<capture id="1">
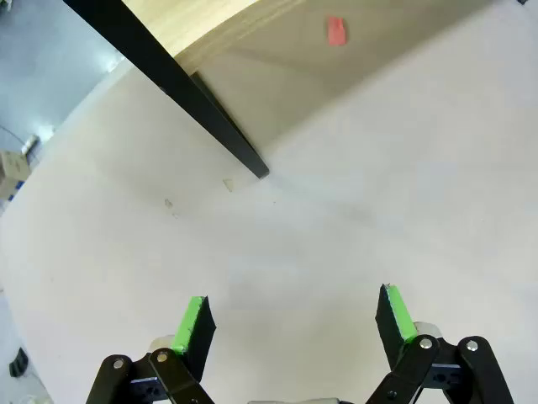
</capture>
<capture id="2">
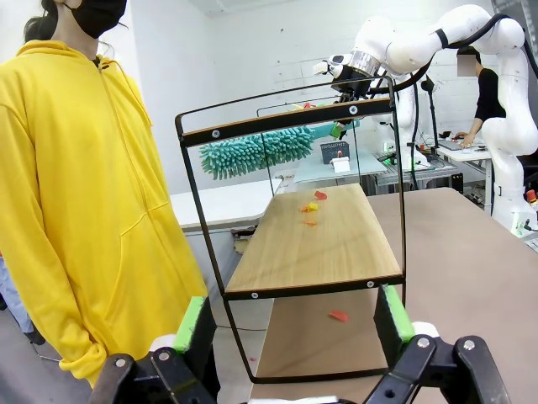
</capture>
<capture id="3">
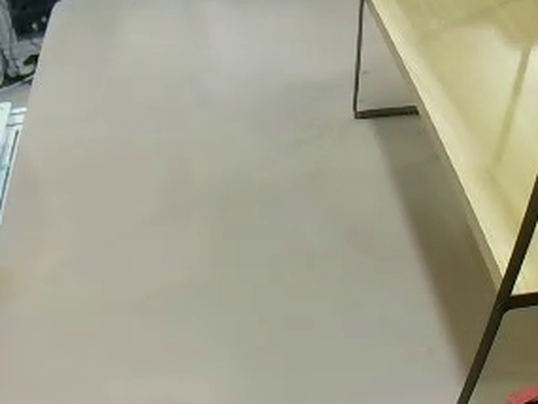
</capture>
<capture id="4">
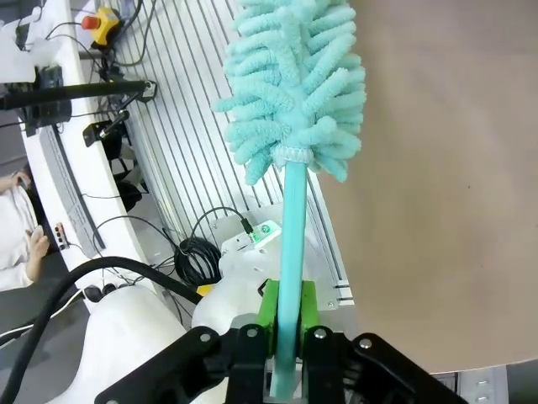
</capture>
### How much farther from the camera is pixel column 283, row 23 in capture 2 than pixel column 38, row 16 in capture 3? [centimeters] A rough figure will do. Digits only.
75

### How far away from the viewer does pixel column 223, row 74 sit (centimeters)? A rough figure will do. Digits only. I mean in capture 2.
319

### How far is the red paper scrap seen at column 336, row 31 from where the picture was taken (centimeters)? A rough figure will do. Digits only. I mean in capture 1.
26

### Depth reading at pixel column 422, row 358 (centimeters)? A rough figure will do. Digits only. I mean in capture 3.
52

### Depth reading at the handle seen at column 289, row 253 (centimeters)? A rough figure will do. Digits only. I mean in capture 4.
12

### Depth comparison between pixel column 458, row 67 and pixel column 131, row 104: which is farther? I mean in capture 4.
pixel column 131, row 104

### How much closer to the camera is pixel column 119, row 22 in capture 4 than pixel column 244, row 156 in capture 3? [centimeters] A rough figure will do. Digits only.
22

